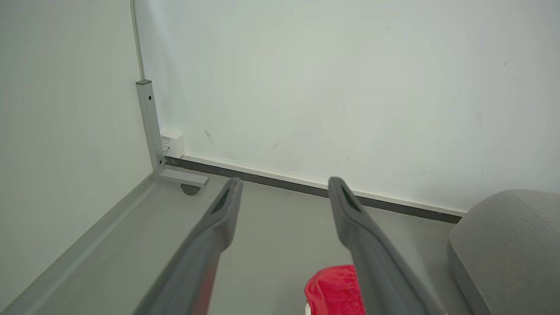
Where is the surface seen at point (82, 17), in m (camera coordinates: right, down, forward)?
(-0.390, -0.291, 0.391)

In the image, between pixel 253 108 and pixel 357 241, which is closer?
pixel 357 241

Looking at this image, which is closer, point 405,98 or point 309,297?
point 309,297

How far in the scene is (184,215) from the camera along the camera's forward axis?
0.700 m

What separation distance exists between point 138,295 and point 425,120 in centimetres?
93.5

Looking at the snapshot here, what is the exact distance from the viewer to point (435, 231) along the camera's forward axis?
80.4cm

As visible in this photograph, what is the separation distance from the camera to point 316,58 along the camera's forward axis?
636 mm

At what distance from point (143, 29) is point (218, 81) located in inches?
10.81

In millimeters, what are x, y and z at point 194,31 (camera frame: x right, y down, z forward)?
(-263, -410, 640)

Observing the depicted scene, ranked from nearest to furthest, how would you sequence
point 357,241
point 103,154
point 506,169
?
point 357,241, point 103,154, point 506,169

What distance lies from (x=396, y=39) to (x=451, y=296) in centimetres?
74.8

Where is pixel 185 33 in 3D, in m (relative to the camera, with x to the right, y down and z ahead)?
(-0.294, -0.408, 0.646)

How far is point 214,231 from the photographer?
79 millimetres

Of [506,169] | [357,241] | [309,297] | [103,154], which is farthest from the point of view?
[506,169]

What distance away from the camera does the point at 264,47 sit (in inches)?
25.12

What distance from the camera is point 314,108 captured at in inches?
28.01

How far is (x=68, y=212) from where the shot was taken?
44.7 centimetres

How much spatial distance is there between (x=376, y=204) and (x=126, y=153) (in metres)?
0.894

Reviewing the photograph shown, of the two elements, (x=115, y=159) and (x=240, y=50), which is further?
(x=240, y=50)

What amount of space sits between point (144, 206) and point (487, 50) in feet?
3.725

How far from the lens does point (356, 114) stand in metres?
0.703

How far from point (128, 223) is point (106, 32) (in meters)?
0.517

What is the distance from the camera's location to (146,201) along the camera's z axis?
0.723 meters
